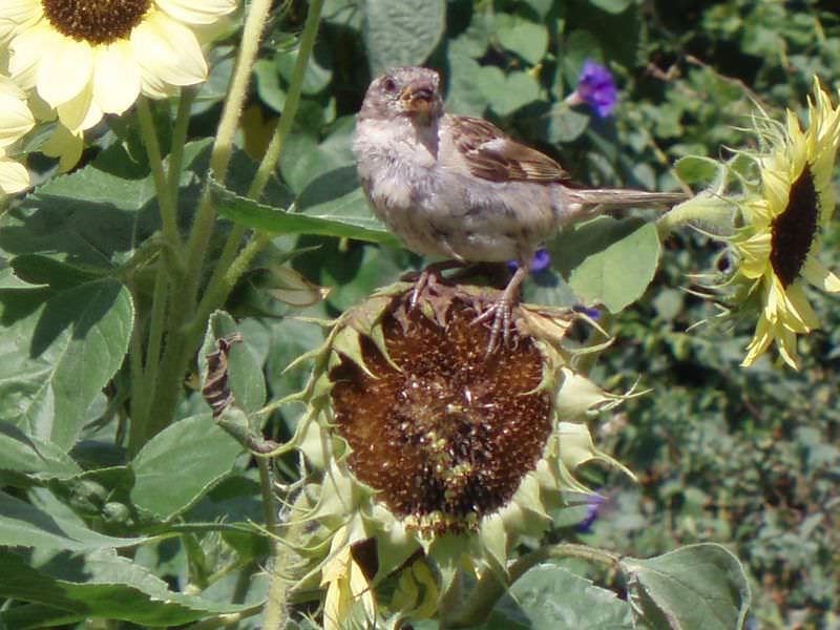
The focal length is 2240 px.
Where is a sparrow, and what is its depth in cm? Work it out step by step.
Pixel: (466, 183)
Edge pixels: (356, 120), (674, 202)
Span in pixels = sqrt((674 - 356)^2 + (202 - 120)^2) = 328 px
True span ≈ 14.4 cm
Distance = focal length * true span / span in pixels = 2240 * 14.4 / 328 = 98.3 cm
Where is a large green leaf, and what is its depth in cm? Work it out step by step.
Pixel: (313, 211)
Edge pixels: (218, 207), (395, 238)
Span in pixels = sqrt((395 - 218)^2 + (238 - 207)^2) = 180 px
True span ≈ 6.8 cm
Distance = focal length * true span / span in pixels = 2240 * 6.8 / 180 = 84.6 cm
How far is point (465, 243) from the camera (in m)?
0.936
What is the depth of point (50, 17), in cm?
78.4
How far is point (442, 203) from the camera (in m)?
0.957
